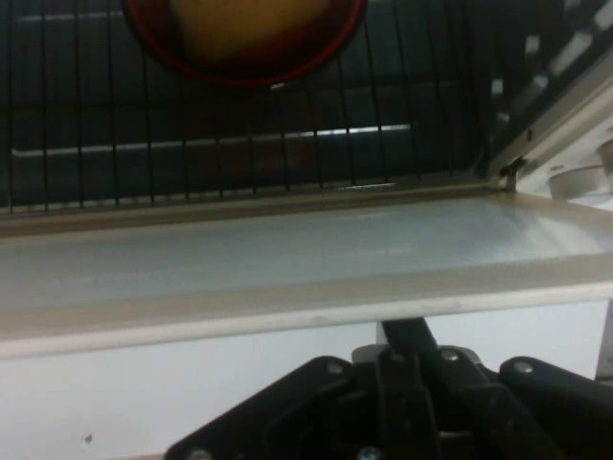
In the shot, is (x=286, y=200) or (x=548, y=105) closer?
(x=548, y=105)

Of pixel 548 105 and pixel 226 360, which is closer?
pixel 548 105

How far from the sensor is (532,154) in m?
0.36

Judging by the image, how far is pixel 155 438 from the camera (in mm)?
417

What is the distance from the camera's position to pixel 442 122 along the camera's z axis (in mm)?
424

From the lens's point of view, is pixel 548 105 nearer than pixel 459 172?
Yes

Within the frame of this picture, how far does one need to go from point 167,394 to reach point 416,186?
0.772 ft

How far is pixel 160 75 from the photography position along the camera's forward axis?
42.7 centimetres

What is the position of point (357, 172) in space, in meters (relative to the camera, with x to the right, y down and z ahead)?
(0.036, -0.041, 0.417)

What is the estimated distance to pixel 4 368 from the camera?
423mm

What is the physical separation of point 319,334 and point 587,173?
0.21m

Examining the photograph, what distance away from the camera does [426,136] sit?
0.42 metres

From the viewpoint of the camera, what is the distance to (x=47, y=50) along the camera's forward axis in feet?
1.40

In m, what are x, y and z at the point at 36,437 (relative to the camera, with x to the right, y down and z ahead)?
(-0.191, 0.147, 0.413)

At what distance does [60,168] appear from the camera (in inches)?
16.15

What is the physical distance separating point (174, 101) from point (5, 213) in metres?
0.14

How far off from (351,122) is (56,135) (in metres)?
0.21

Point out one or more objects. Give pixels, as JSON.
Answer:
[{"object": "wire rack", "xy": [239, 144]}, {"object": "red plate", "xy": [239, 68]}]
